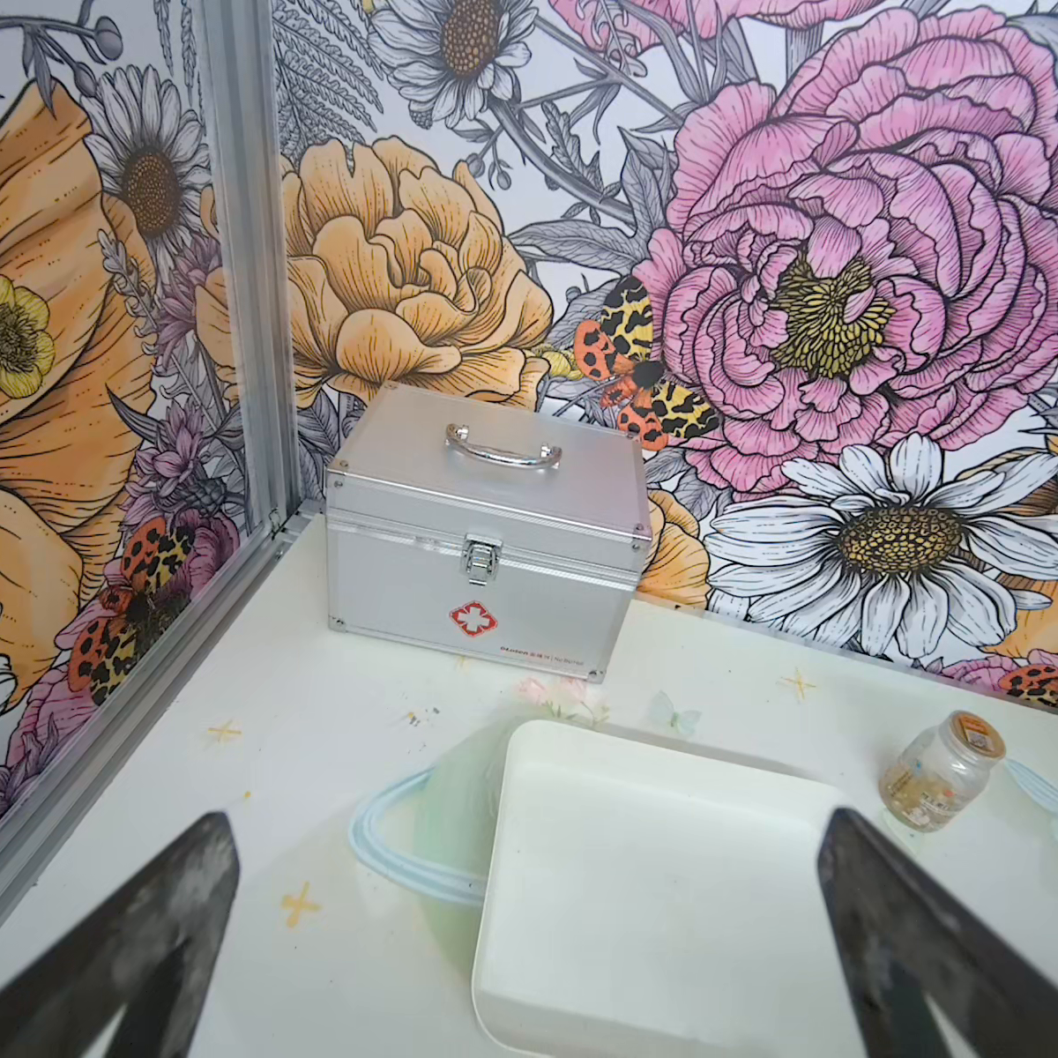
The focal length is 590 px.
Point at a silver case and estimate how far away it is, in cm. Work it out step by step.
Pixel: (421, 504)
Edge pixels: (326, 498), (645, 562)
Size in the image = √((645 - 326)² + (562 - 498)²) = 325 px
Actual size ≈ 24.9 cm
Distance = focal length · actual size / size in the image = 590 · 24.9 / 325 = 45.2 cm
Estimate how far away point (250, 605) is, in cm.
53.5
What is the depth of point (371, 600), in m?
0.506
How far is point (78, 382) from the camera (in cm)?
39.3
